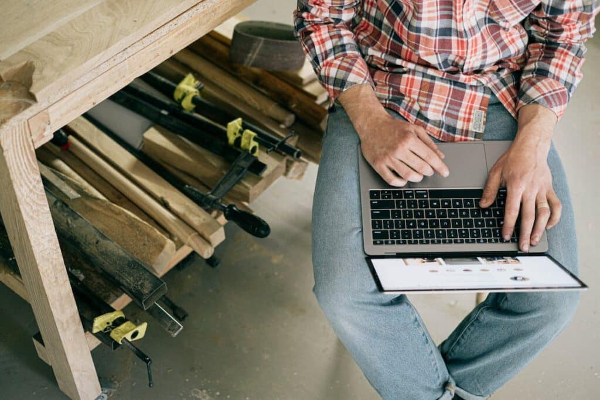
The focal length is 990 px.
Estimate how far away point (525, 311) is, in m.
1.639
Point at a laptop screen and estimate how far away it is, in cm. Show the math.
Pixel: (473, 274)
Endpoints: (374, 273), (584, 285)
Span in pixels = sqrt((584 - 374)^2 + (285 - 273)^2) = 210 px
Actual span ≈ 32.8 cm
Distance from the camera = focal length * actual span / span in pixels = 990 * 32.8 / 210 = 154.6 cm
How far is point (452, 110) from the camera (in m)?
1.690
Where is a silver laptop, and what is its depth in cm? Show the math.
Pixel: (450, 231)
Endpoints: (360, 200), (585, 286)
Span in pixels = sqrt((585 - 360)^2 + (286 - 200)^2) = 241 px
Actual span ≈ 38.7 cm
Distance from the camera = focal length * actual span / span in pixels = 990 * 38.7 / 241 = 159.0 cm
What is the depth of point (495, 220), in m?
1.609
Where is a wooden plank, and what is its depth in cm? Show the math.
Pixel: (150, 181)
Endpoints: (73, 120), (224, 239)
Span in pixels = sqrt((224 - 73)^2 + (239 - 120)^2) = 192 px
Actual span ≈ 37.7 cm
Distance from the camera = focal length * actual span / span in pixels = 990 * 37.7 / 192 = 194.4 cm
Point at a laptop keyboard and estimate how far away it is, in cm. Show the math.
Pixel: (436, 217)
Endpoints: (371, 215), (518, 224)
Span in pixels = sqrt((518 - 371)^2 + (224 - 215)^2) = 147 px
Actual span ≈ 23.7 cm
Distance from the camera = focal length * actual span / span in pixels = 990 * 23.7 / 147 = 159.6 cm
